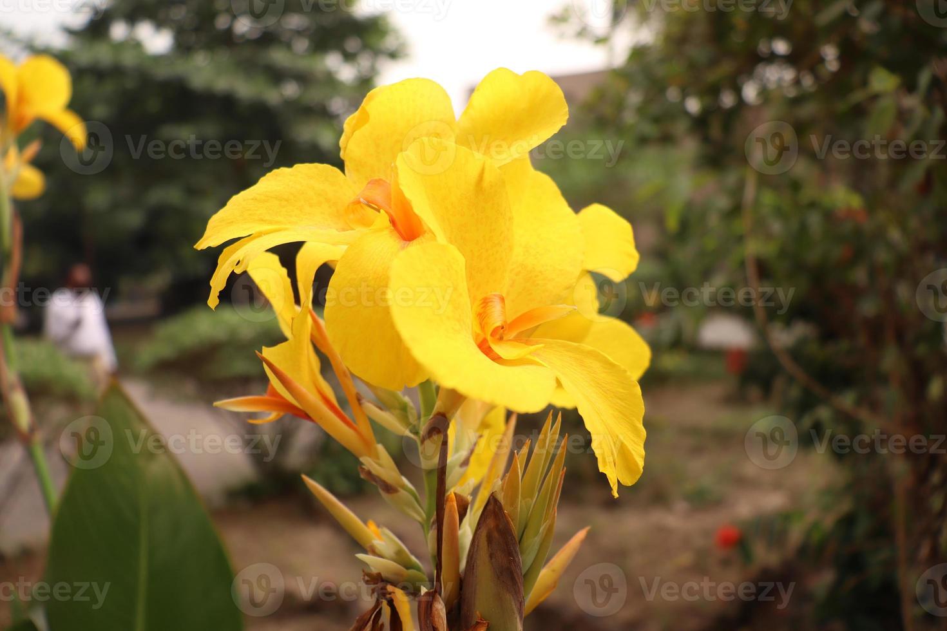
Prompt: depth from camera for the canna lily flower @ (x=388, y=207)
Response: 28.8 cm

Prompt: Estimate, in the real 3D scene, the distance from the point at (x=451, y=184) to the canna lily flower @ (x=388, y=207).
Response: 3.1 cm

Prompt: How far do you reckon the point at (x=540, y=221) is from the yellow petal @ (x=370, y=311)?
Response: 7.7 cm

